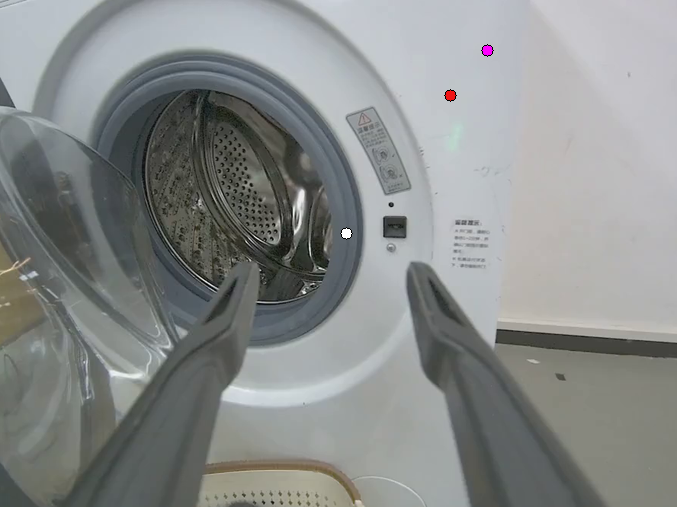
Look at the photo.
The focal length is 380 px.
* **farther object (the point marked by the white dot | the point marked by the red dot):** the point marked by the white dot
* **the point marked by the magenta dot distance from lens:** 28 cm
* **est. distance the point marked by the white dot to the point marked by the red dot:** 16 cm
